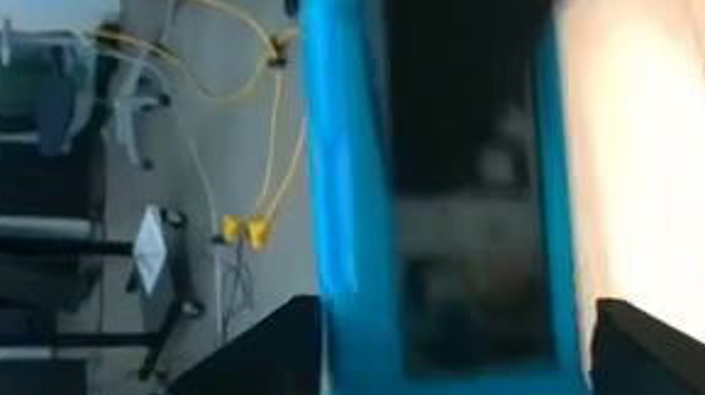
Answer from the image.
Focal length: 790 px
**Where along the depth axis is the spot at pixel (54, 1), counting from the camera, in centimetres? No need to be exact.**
It's 459cm away.

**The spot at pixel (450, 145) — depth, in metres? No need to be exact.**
That's 0.10m.

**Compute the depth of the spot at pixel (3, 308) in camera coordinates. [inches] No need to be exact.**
The spot at pixel (3, 308) sits about 148in away.

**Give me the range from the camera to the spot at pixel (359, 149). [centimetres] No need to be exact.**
The spot at pixel (359, 149) sits about 10cm away.

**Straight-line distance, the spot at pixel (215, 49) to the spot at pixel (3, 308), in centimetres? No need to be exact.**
158cm or so.

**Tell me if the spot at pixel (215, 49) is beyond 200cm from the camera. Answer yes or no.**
yes

